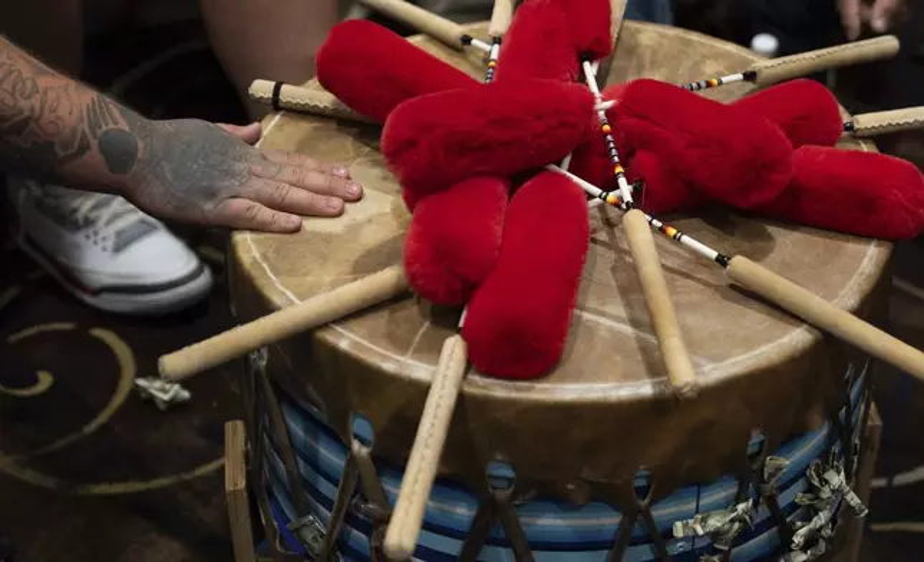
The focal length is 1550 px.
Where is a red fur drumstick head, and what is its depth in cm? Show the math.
Location: (484, 132)
Opposite edges: (382, 152), (591, 109)
Apparent size = √((591 - 382)² + (152 - 109)²) = 213 px
Actual size ≈ 15.6 cm
Depth = focal length · actual size / apparent size = 1550 · 15.6 / 213 = 113.5 cm
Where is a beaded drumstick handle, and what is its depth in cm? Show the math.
Location: (284, 323)
Opposite edges: (161, 372), (405, 277)
Apparent size = √((405 - 161)² + (372 - 277)²) = 262 px
Actual size ≈ 18.2 cm
Depth = focal length · actual size / apparent size = 1550 · 18.2 / 262 = 107.7 cm
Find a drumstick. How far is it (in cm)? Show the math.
Location: (649, 267)
Opposite edges: (586, 60), (689, 396)
Apparent size = √((689 - 586)² + (396 - 60)²) = 351 px
Actual size ≈ 24.1 cm
Depth = focal length · actual size / apparent size = 1550 · 24.1 / 351 = 106.4 cm
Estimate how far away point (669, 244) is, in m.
1.18
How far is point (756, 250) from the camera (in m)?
1.17
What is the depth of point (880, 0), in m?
1.55
